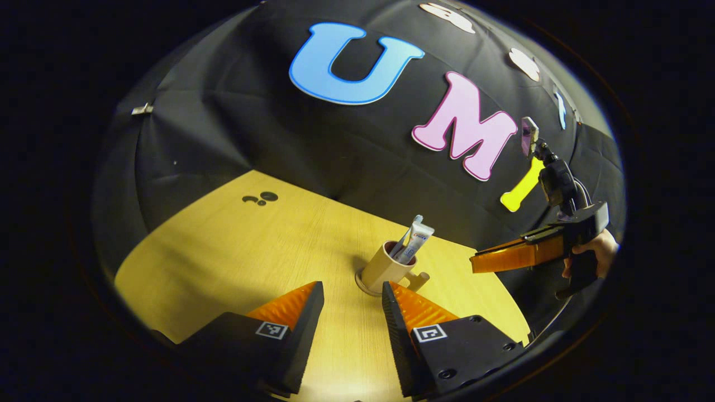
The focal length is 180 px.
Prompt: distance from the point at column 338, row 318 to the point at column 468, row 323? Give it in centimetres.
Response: About 25 centimetres.

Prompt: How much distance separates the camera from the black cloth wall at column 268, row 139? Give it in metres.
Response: About 0.46 metres.

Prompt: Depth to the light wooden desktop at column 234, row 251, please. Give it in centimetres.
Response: About 27 centimetres.

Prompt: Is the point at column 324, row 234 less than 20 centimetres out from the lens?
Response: Nope.

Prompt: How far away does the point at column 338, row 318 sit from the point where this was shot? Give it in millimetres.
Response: About 244 millimetres.

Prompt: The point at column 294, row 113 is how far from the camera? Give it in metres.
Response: About 0.41 metres.

